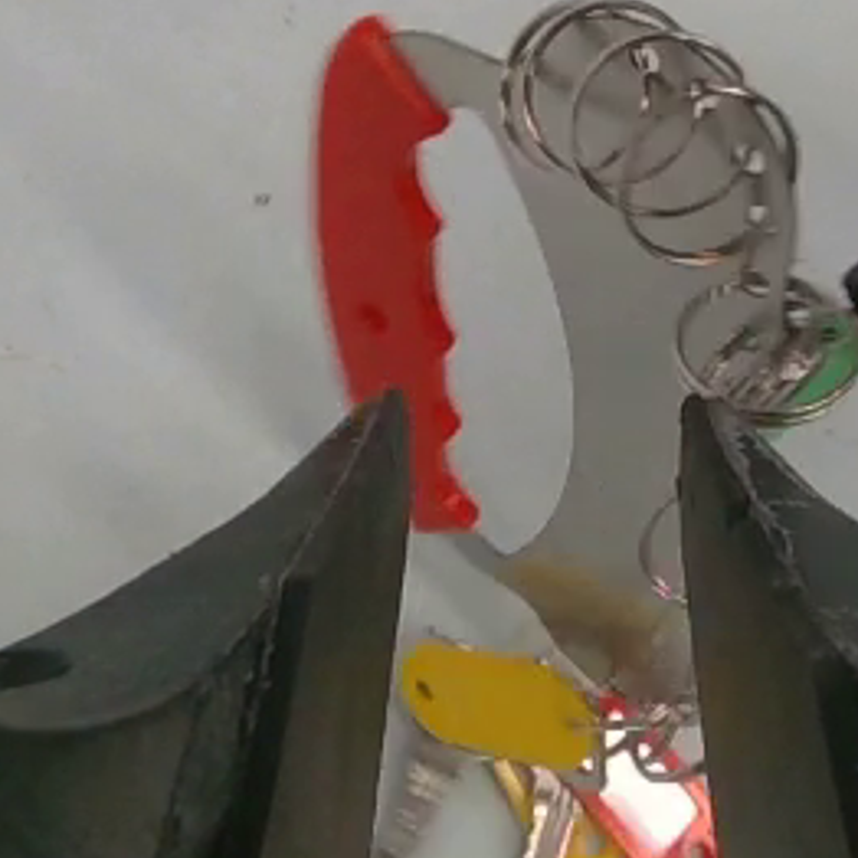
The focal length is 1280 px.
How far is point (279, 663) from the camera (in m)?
0.080
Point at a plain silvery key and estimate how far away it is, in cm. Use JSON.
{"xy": [551, 830], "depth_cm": 27.3}
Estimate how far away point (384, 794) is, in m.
0.270
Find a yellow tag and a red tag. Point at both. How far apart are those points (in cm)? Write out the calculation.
Yellow tag: at (499, 705), depth ~ 27.2 cm
Red tag: at (659, 820), depth ~ 27.2 cm
Gap in the image plane ~ 4.2 cm
Depth gap = 27.2 - 27.2 = 0.0 cm
Straight-line distance = sqrt(gap in the image plane**2 + depth gap**2) = sqrt(4.2**2 + 0.0**2) = 4.2 cm
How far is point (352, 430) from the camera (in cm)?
13.4
